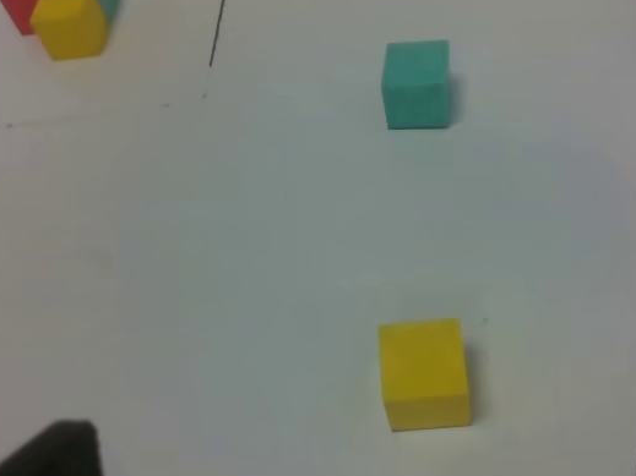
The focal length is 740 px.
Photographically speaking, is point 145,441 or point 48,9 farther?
point 48,9

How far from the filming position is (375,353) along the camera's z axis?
1.320ft

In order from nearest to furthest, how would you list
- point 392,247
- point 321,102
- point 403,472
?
point 403,472 → point 392,247 → point 321,102

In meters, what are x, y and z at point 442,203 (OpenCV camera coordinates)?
(0.078, -0.021, 0.459)

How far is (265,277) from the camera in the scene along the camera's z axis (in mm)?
447

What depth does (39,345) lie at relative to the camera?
1.459 feet

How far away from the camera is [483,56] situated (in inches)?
21.13

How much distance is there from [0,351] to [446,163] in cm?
29.9

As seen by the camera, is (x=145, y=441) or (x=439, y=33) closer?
(x=145, y=441)

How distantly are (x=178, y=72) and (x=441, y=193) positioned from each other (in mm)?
245

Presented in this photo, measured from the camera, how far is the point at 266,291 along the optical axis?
0.441 m

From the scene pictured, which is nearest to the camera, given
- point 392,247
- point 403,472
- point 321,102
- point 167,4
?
point 403,472

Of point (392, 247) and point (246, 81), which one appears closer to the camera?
point (392, 247)

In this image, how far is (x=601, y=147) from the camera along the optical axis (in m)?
0.465

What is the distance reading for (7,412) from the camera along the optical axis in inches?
16.53

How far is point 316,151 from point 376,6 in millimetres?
159

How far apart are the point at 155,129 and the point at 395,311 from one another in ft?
0.800

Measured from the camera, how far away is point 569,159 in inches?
18.22

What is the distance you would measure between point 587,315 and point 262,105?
27.6 cm

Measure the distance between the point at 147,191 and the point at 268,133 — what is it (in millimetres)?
93

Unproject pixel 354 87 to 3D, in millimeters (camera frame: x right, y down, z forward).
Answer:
(27, -109, 540)

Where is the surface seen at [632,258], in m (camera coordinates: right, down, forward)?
(0.175, 0.012, 0.410)

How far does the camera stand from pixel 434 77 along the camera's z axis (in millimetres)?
468
